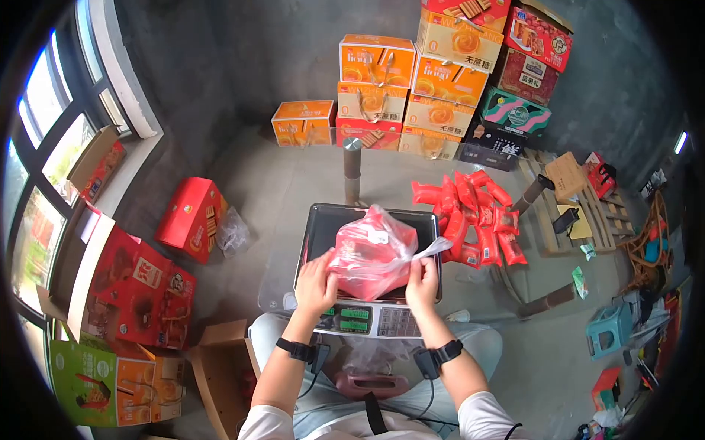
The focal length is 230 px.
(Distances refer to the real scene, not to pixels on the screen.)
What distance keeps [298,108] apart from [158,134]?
3.126 ft

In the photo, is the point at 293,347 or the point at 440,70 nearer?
the point at 293,347

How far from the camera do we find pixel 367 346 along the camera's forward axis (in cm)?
85.8

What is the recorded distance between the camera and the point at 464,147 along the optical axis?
138.2cm

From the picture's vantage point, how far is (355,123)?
134.6 centimetres

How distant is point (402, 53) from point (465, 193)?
835 millimetres

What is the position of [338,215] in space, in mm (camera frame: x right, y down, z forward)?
(-36, -12, 600)

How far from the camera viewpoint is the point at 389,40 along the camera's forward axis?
98.7 centimetres

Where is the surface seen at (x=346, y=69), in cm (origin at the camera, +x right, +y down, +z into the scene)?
(-3.1, -84.3, 107.9)

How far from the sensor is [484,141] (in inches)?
51.23

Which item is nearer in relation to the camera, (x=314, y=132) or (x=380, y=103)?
(x=380, y=103)

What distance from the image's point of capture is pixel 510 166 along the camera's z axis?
1.549 metres

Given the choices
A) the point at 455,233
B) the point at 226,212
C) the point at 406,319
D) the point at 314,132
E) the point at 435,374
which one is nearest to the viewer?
the point at 435,374

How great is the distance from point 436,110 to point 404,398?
53.62 inches

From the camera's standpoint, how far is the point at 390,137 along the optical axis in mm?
1408

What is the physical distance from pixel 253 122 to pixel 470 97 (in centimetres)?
158.8

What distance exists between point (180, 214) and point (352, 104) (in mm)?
1148

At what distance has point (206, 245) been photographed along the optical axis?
106.1 cm

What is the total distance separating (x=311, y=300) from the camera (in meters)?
0.433

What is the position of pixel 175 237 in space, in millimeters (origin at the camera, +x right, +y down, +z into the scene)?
(-870, 90, 877)

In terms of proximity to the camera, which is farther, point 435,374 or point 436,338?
point 436,338

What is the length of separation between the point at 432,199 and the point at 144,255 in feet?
3.813

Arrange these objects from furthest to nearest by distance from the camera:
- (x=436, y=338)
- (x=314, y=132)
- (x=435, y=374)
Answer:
1. (x=314, y=132)
2. (x=436, y=338)
3. (x=435, y=374)
